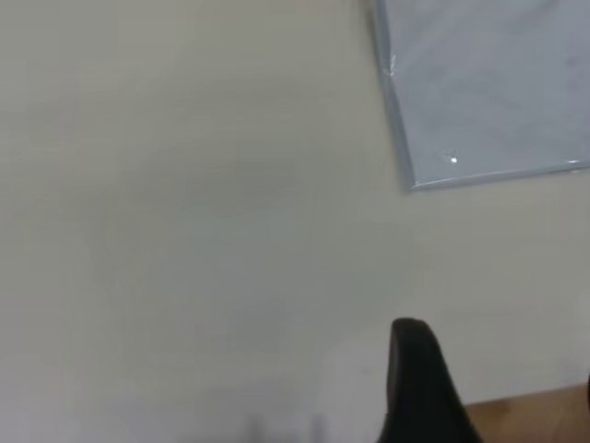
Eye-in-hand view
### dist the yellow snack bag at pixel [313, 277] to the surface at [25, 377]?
not visible

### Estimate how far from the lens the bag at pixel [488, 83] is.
approximately 56.2 centimeters

